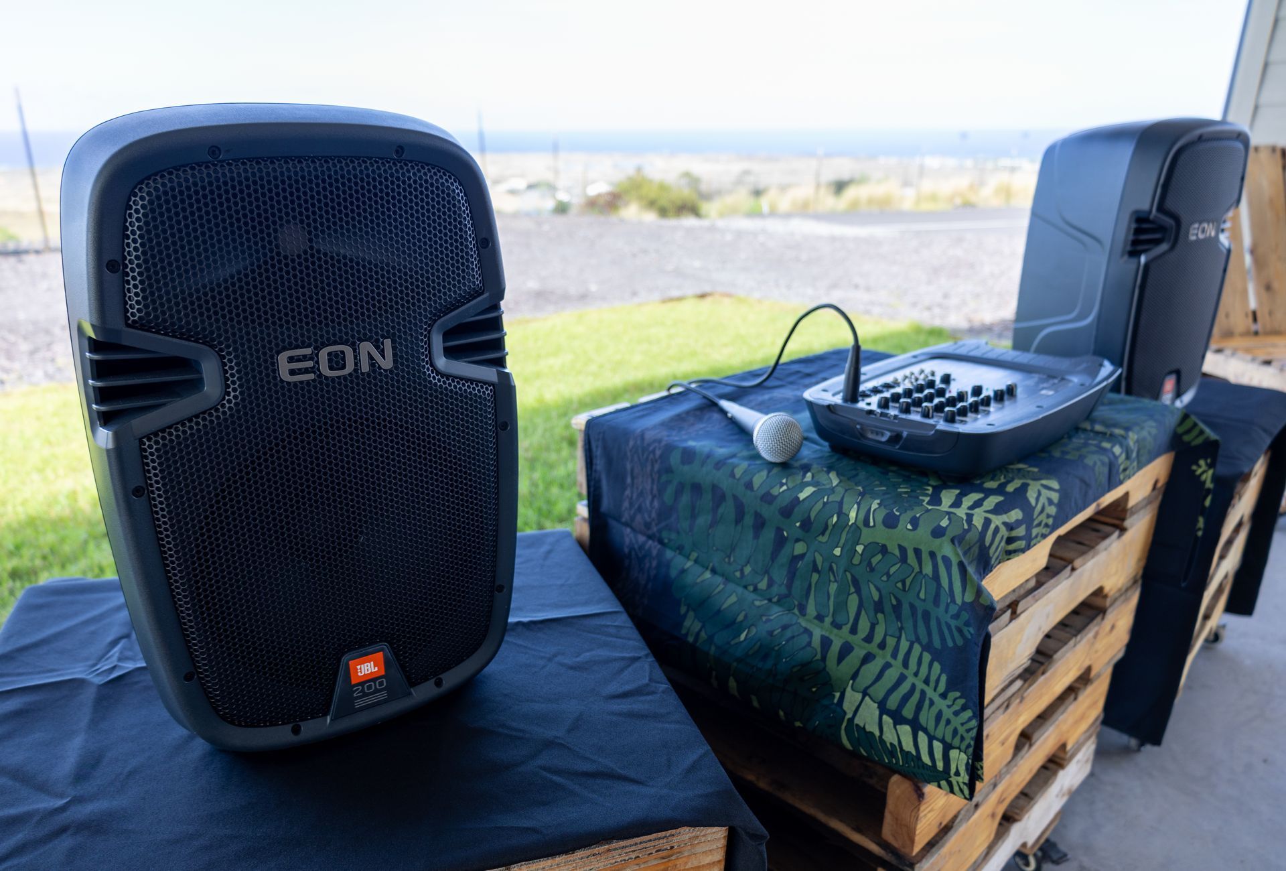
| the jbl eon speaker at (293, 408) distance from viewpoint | 697 millimeters. |
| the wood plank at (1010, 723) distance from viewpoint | 1054 millimeters. |
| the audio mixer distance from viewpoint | 969 millimeters. |
